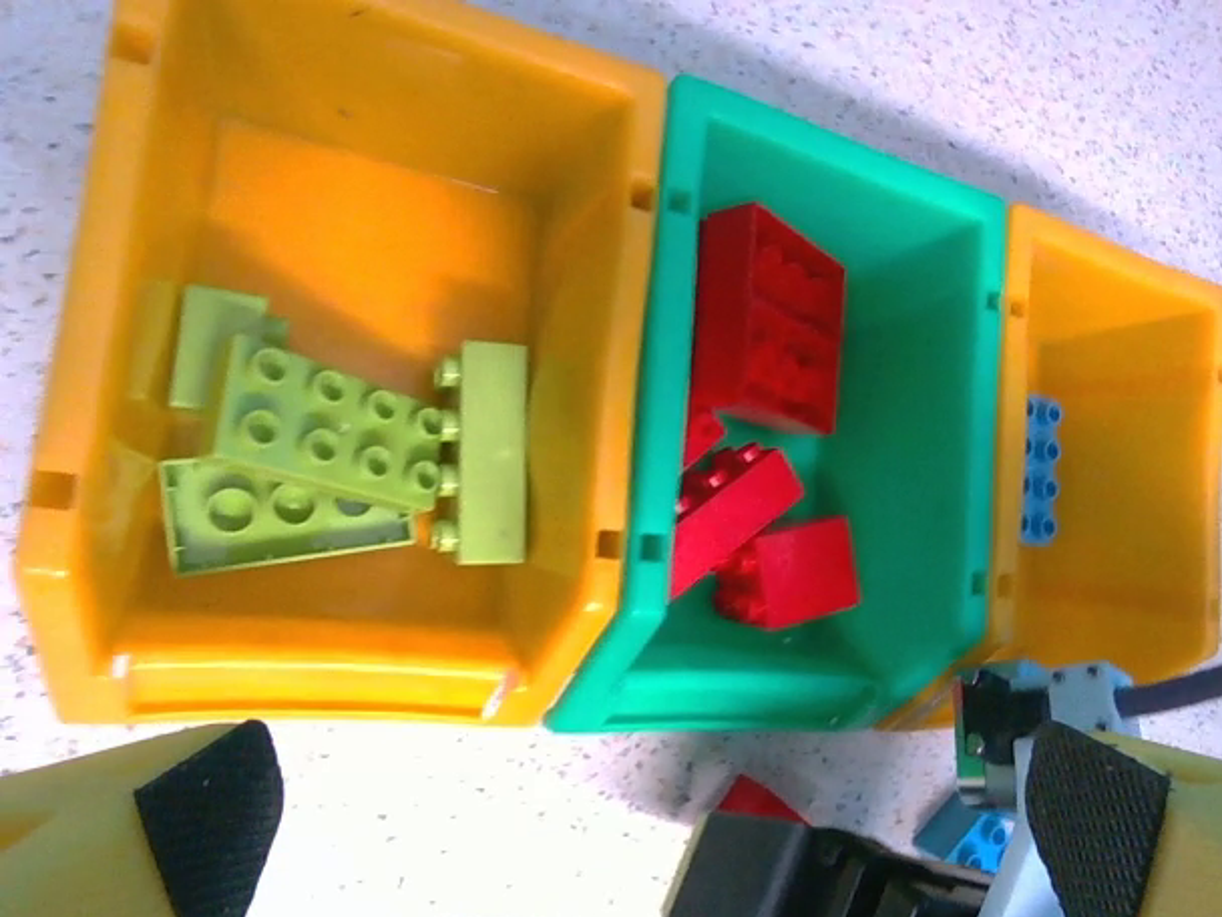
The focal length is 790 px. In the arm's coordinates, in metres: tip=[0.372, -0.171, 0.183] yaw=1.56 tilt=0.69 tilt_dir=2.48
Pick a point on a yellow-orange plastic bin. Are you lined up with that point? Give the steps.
Yellow-orange plastic bin: at (423, 171)
Where the gripper would land, going straight down: (430, 625)
Error right in the image ≈ -0.002 m
Error up in the image ≈ 0.142 m
Image right, in the arm's axes = (cos(yaw), sin(yaw)) = (cos(1.56), sin(1.56)) = (0.011, 1.000)
Image up, in the arm's axes = (-sin(yaw), cos(yaw)) = (-1.000, 0.011)
Move = error right * image right + error up * image up = -0.002 * (0.011, 1.000) + 0.142 * (-1.000, 0.011) = (-0.142, 0.000) m
New position = tip + move = (0.372, -0.171) + (-0.142, 0.000) = (0.230, -0.171) m
Distance to move = sqrt((-0.142)^2 + 0.000^2) = 0.142 m
Lined up (within 0.02 m)? 0.142 >= 0.02, so no
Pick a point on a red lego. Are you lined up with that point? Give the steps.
Red lego: at (770, 290)
Where the gripper would land, going straight down: (430, 625)
Error right in the image ≈ 0.105 m
Error up in the image ≈ 0.107 m
Image right, in the arm's axes = (cos(yaw), sin(yaw)) = (cos(1.56), sin(1.56)) = (0.011, 1.000)
Image up, in the arm's axes = (-sin(yaw), cos(yaw)) = (-1.000, 0.011)
Move = error right * image right + error up * image up = 0.105 * (0.011, 1.000) + 0.107 * (-1.000, 0.011) = (-0.106, 0.106) m
New position = tip + move = (0.372, -0.171) + (-0.106, 0.106) = (0.266, -0.065) m
Distance to move = sqrt((-0.106)^2 + 0.106^2) = 0.150 m
Lined up (within 0.02 m)? 0.150 >= 0.02, so no
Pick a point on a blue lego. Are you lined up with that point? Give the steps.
Blue lego: at (1038, 531)
Where the gripper would land, going straight down: (430, 625)
Error right in the image ≈ 0.249 m
Error up in the image ≈ 0.027 m
Image right, in the arm's axes = (cos(yaw), sin(yaw)) = (cos(1.56), sin(1.56)) = (0.011, 1.000)
Image up, in the arm's axes = (-sin(yaw), cos(yaw)) = (-1.000, 0.011)
Move = error right * image right + error up * image up = 0.249 * (0.011, 1.000) + 0.027 * (-1.000, 0.011) = (-0.024, 0.249) m
New position = tip + move = (0.372, -0.171) + (-0.024, 0.249) = (0.348, 0.078) m
Distance to move = sqrt((-0.024)^2 + 0.249^2) = 0.250 m
Lined up (within 0.02 m)? 0.250 >= 0.02, so no
